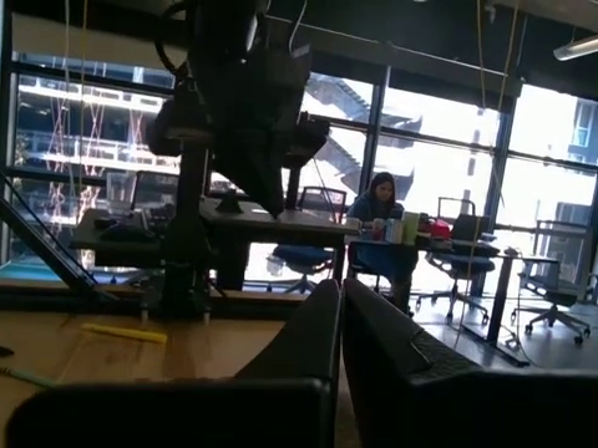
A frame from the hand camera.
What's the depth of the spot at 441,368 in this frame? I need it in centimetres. 5.9 centimetres
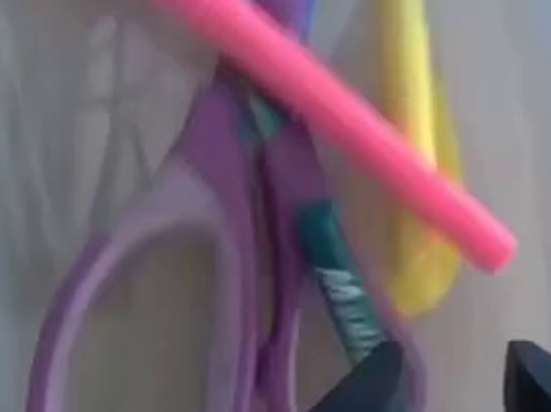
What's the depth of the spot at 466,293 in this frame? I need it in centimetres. 15.0 centimetres
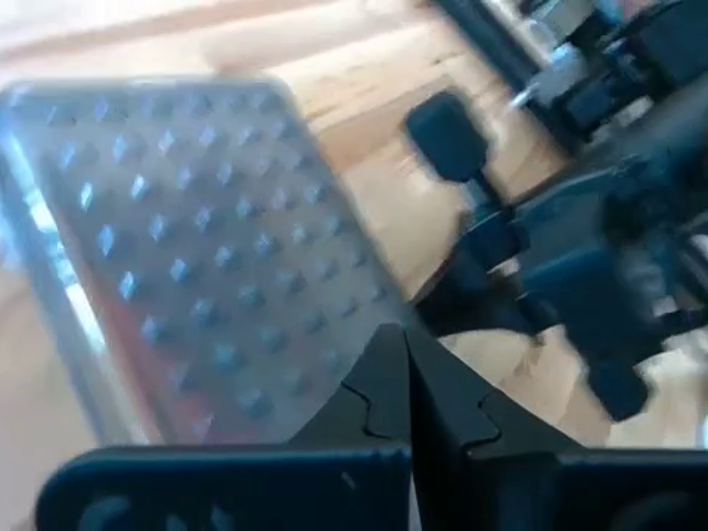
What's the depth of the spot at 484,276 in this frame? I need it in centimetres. 23.9 centimetres
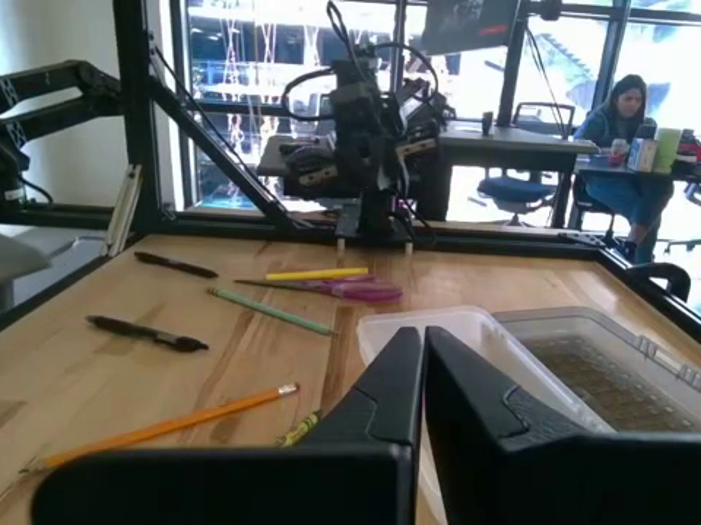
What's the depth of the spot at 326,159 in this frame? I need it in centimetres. 57.9 centimetres
